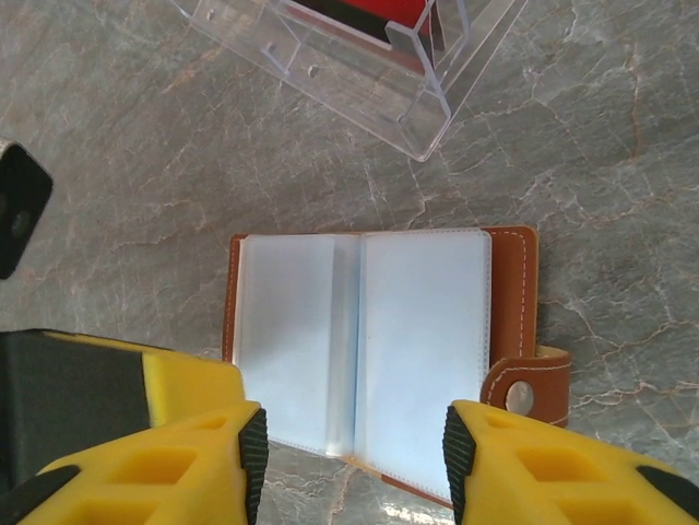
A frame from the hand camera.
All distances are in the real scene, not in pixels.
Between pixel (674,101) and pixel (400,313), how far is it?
11.8 cm
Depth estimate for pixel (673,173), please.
13.9 cm
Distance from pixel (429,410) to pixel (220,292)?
14.2 cm
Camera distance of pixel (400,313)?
16.7 cm
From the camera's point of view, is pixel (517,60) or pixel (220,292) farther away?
Pixel (220,292)
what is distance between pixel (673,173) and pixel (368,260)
11.1 cm
